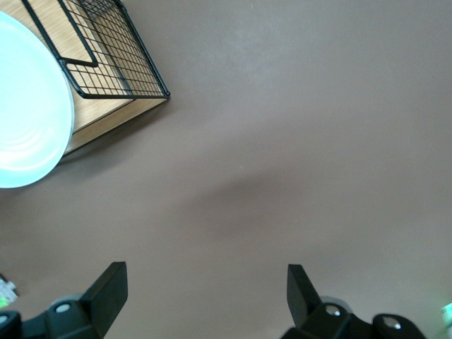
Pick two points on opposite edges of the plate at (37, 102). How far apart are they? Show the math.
Real span ~ 15.2 cm
Edge pixels: (37, 37), (37, 180)
Span in pixels = 180 - 37 = 143 px
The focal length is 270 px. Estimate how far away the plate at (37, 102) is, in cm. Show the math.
Depth = focal length * real span / span in pixels = 270 * 15.2 / 143 = 28.7 cm
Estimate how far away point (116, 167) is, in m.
0.490
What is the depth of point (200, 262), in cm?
52.7
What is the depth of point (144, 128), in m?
0.468
